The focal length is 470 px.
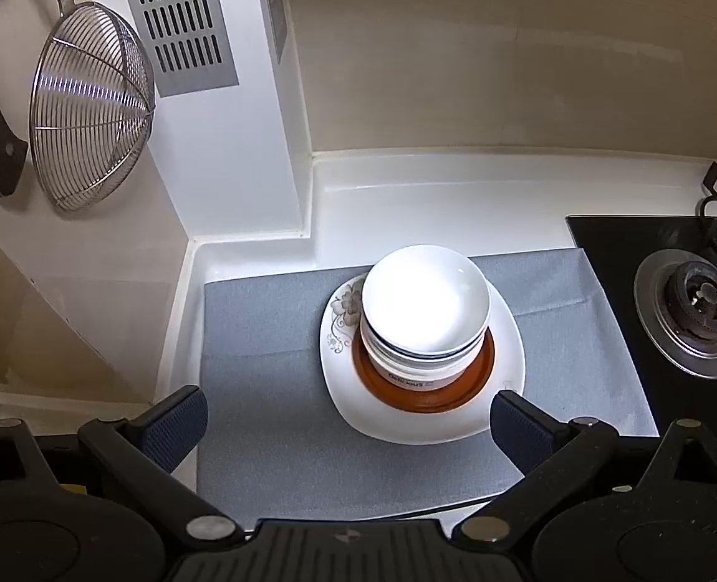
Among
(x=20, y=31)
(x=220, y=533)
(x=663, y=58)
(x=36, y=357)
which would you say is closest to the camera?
(x=220, y=533)

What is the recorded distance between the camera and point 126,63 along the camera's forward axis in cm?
28.7

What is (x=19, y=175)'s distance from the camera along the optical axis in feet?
0.715

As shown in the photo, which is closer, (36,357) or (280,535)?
(280,535)

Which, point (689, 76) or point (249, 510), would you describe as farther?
point (689, 76)

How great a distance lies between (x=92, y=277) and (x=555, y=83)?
1.929 ft

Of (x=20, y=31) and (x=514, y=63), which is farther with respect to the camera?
(x=514, y=63)

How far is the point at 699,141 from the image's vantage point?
60.4cm

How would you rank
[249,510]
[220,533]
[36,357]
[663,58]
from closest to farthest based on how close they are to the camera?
[220,533] < [36,357] < [249,510] < [663,58]

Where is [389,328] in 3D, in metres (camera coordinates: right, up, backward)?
(0.028, -0.033, -0.420)

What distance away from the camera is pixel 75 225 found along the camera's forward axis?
0.311 meters

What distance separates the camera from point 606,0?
0.435m

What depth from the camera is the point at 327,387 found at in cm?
46.1

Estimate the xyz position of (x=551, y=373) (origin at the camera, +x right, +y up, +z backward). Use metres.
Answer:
(0.218, -0.094, -0.494)

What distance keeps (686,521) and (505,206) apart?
0.632 meters

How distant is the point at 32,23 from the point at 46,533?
0.323 m

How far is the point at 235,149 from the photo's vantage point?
45.8 centimetres

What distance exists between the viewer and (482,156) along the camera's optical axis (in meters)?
0.637

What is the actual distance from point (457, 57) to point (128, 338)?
490mm

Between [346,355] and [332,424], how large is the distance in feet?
0.245

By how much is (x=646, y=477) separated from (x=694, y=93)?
2.403ft

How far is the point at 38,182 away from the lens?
24.4 centimetres

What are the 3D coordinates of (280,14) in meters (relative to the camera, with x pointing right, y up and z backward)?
(-0.079, 0.284, -0.417)
